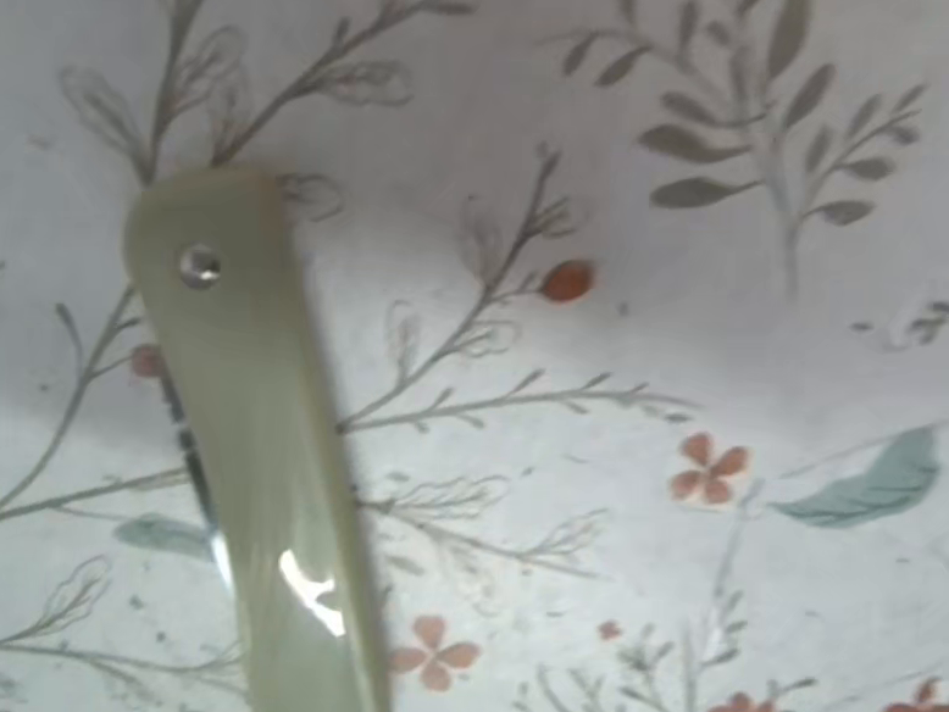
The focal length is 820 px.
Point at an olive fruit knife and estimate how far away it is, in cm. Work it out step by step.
Pixel: (260, 489)
Edges: (204, 505), (350, 466)
Size in the image = sqrt((350 - 204)**2 + (505 - 466)**2) = 151 px
Real size ~ 2.4 cm
Distance from the camera = focal length * real size / size in the image = 820 * 2.4 / 151 = 13.0 cm
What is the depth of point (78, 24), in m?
0.106
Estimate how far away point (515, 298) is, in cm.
12.0
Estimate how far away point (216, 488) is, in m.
0.128
